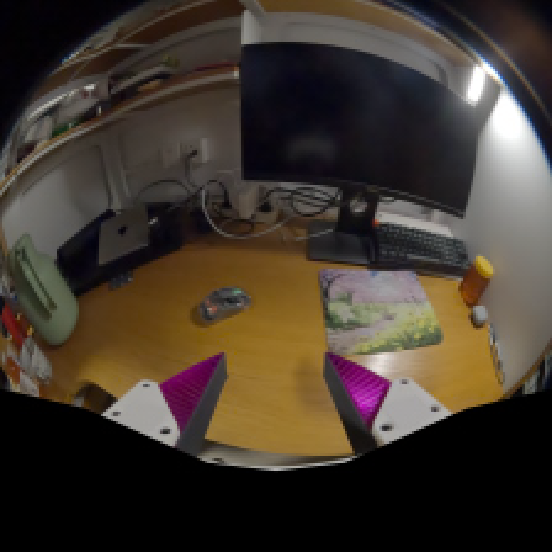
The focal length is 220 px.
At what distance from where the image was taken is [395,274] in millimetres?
477

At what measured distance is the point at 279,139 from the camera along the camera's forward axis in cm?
36.0

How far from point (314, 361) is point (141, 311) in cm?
36.0

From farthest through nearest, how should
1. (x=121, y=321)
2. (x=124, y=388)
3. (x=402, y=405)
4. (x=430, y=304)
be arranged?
1. (x=430, y=304)
2. (x=121, y=321)
3. (x=124, y=388)
4. (x=402, y=405)

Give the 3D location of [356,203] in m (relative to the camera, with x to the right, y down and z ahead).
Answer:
(0.213, -0.192, 0.526)

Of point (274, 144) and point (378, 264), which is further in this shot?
point (378, 264)

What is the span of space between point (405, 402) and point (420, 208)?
802mm

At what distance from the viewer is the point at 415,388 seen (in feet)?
0.277

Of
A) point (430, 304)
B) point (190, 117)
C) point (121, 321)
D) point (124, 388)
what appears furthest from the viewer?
point (190, 117)

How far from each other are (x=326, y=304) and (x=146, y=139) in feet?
2.751

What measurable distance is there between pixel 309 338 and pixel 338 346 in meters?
0.054

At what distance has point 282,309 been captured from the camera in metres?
0.409

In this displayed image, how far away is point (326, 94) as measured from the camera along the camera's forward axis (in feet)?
0.930

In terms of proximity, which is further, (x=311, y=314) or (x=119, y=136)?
(x=119, y=136)

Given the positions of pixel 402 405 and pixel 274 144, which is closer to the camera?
pixel 402 405

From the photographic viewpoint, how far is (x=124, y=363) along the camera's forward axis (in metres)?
0.299

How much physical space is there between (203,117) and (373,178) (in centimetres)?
56.4

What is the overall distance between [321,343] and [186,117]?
2.546 feet

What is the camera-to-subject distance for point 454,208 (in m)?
0.365

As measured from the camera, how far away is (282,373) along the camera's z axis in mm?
315

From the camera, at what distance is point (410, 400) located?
0.075 metres

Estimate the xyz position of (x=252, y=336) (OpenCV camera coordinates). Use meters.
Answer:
(-0.041, 0.107, 0.365)

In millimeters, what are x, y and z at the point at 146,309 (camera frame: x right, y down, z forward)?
(-276, 73, 395)
